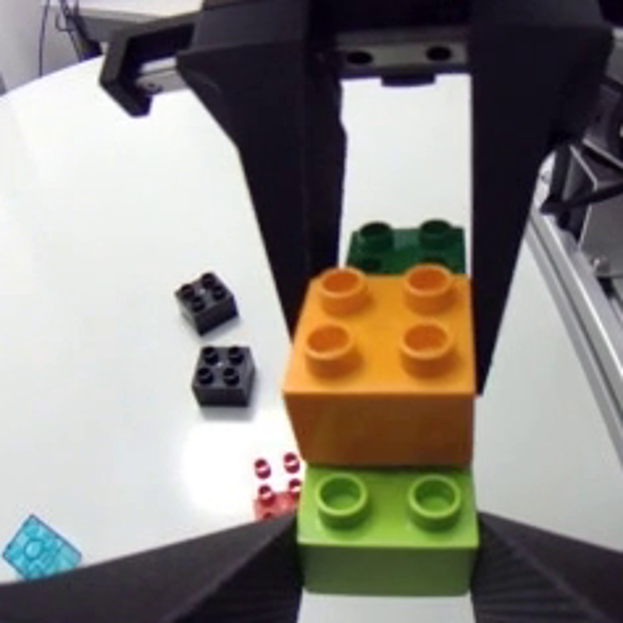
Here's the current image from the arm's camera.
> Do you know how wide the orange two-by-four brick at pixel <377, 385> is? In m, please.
Around 0.031 m across.
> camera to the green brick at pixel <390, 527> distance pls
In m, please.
Approximately 0.103 m.
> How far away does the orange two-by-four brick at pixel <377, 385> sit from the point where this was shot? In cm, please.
It's roughly 9.7 cm from the lens.
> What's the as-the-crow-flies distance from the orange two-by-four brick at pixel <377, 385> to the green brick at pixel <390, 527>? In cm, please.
The distance is about 2.6 cm.
